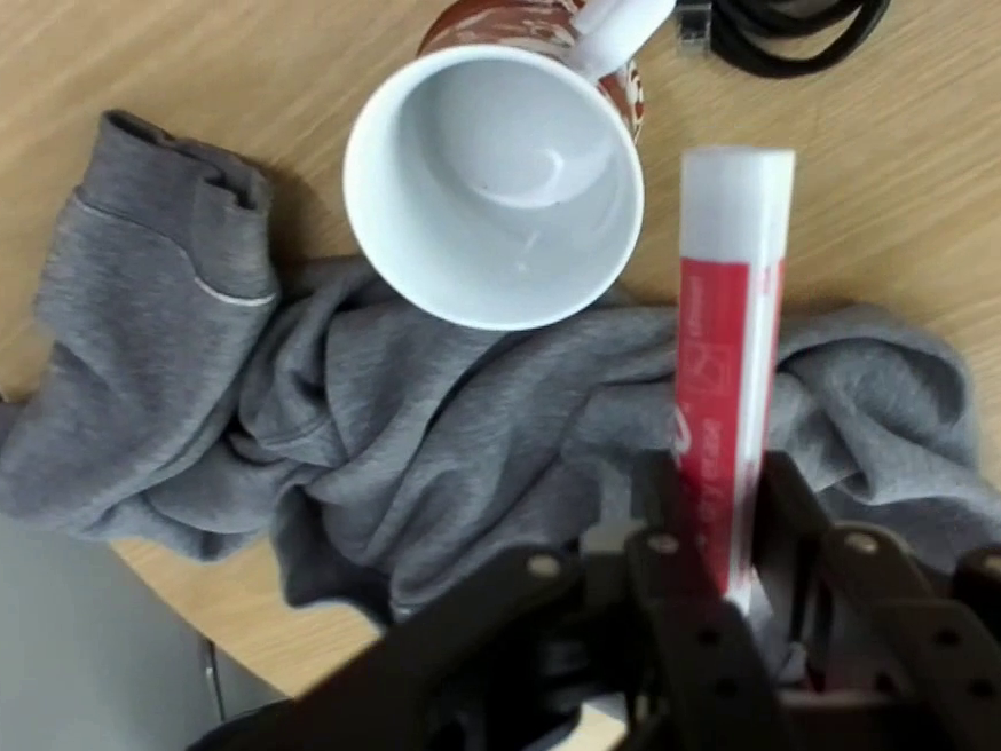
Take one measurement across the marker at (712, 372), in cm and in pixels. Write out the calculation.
Actual size ≈ 1.7 cm
Opposite edges: (677, 369), (773, 378)
Size in pixels = √((773 − 677)² + (378 − 369)²) = 96 px
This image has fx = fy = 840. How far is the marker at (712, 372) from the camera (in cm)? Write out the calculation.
Depth = focal length × actual size ÷ size in pixels = 840 × 1.7 ÷ 96 = 14.9 cm
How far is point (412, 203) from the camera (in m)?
0.301
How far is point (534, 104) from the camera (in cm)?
32.1
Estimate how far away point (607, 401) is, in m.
0.338
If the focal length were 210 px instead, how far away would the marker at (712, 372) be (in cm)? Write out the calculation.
Depth = focal length × actual size ÷ size in pixels = 210 × 1.7 ÷ 96 = 3.7 cm
